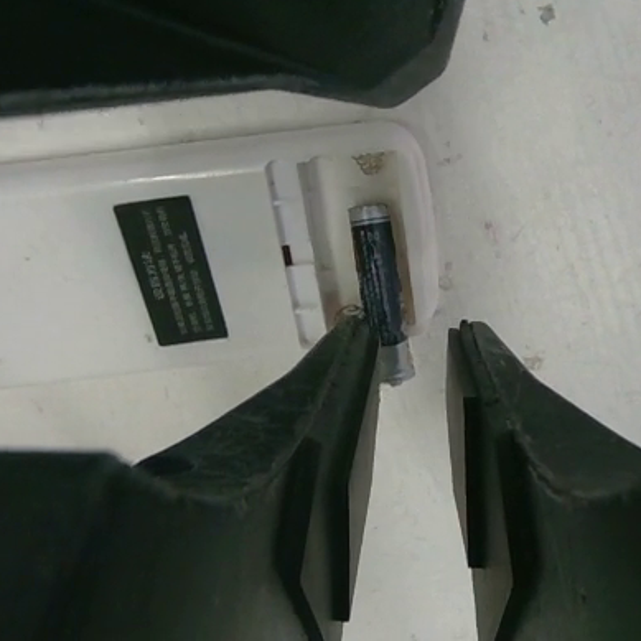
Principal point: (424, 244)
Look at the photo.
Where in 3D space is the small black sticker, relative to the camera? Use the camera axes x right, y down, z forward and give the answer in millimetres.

(-59, -2, 159)

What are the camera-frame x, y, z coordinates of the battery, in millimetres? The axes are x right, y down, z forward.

(-13, -6, 166)

